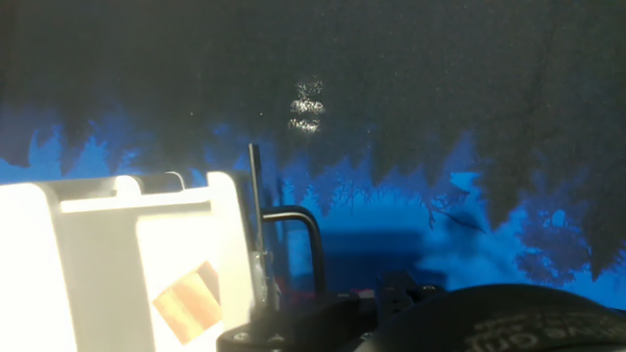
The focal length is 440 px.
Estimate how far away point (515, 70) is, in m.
0.377
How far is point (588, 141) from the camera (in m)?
0.381
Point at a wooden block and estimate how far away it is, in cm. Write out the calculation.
Position in the image: (188, 307)
Edges: (178, 279), (211, 325)
Span in pixels = √((211 - 178)² + (325 - 279)²) = 57 px
Real span ≈ 3.1 cm
Depth = focal length × real span / span in pixels = 440 × 3.1 / 57 = 23.9 cm
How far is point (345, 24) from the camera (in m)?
0.371
